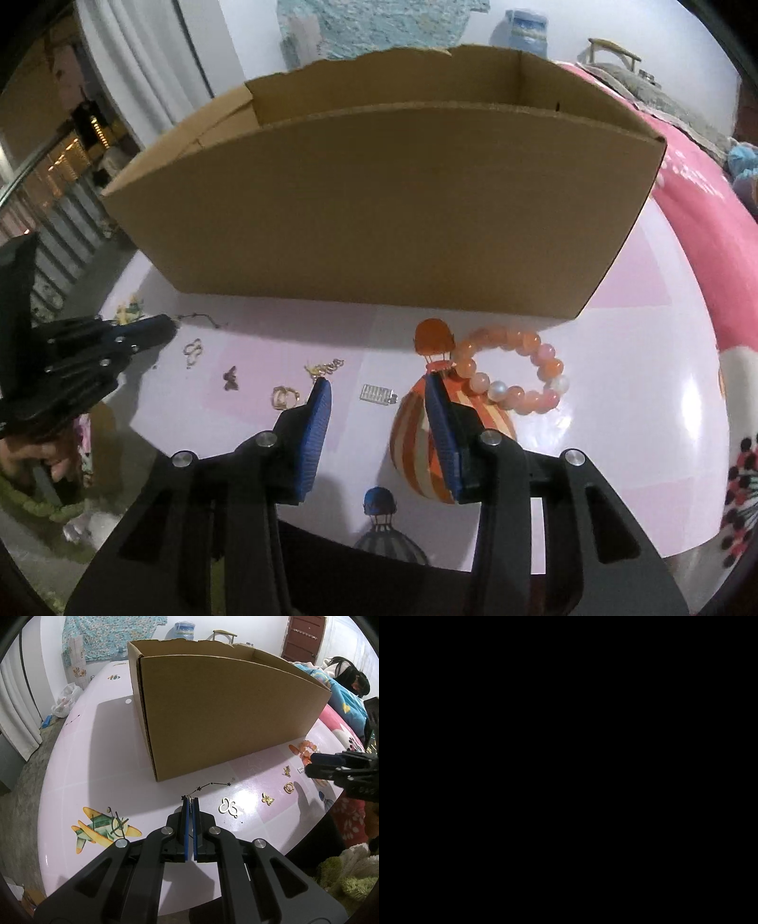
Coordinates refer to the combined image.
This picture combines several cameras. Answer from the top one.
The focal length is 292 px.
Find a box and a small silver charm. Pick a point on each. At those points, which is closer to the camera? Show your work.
Box: at (379, 208), depth ~ 10.5 cm
Small silver charm: at (378, 394), depth ~ 14.0 cm
Depths: 10.5 < 14.0
Answer: box
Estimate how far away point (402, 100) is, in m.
0.233
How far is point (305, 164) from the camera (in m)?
0.090
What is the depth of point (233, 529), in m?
0.044
